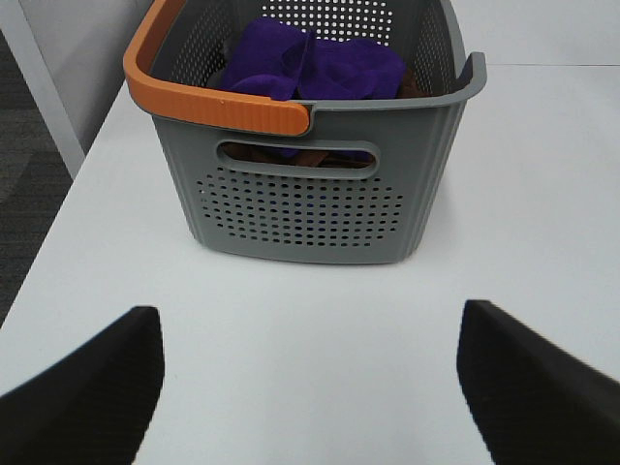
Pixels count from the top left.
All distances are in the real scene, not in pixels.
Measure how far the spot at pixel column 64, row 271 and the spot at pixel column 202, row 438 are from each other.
Close to 21.4 cm.

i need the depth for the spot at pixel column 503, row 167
I'd estimate 56.6 cm.

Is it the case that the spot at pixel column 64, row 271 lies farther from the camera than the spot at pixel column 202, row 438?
yes

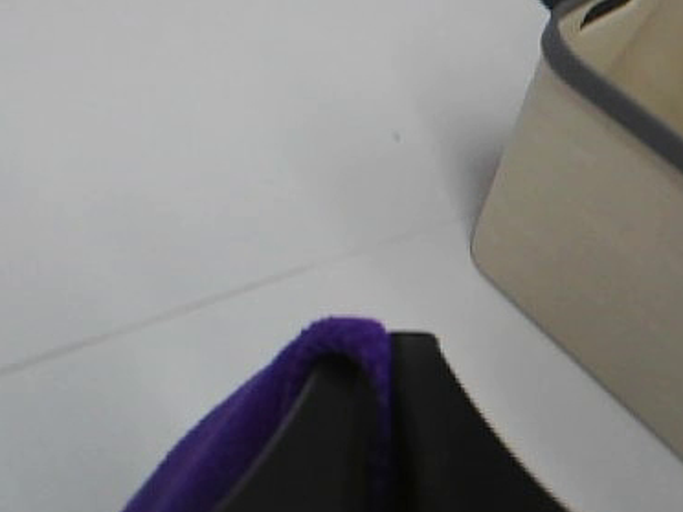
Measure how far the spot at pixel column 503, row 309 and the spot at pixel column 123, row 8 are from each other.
Close to 38.6 cm.

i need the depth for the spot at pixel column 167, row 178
I'd estimate 63.0 cm.

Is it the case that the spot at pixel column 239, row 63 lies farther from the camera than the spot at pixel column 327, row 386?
yes

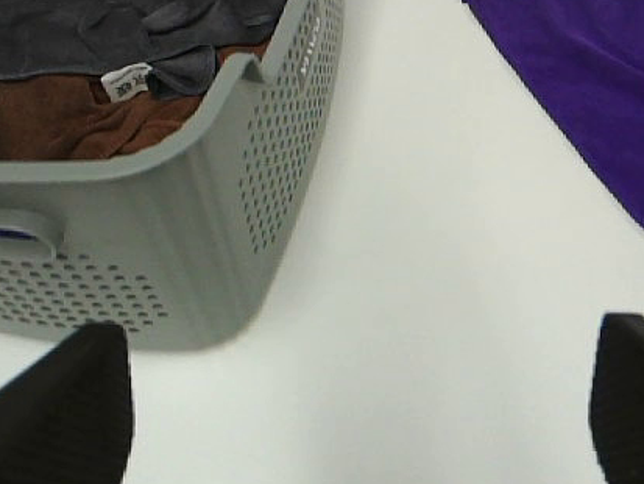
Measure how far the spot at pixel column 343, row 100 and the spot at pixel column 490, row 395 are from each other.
Close to 24.1 cm.

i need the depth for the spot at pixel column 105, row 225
I'd estimate 32.5 cm.

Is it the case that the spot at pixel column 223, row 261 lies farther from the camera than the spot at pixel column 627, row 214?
no

